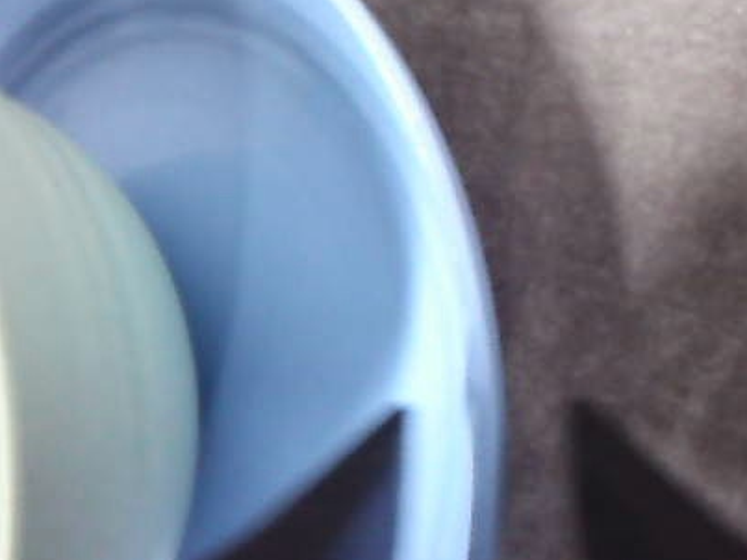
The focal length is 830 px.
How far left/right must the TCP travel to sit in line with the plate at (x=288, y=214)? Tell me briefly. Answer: Laterally, the plate at (x=288, y=214) lies away from the gripper tips by 1.5 inches left.
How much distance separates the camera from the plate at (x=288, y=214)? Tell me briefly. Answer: Seen from the camera, the plate at (x=288, y=214) lies at a depth of 6.3 inches.
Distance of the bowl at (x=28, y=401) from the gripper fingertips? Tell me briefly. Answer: Measured from the fingertips, the bowl at (x=28, y=401) is 2.4 inches away.
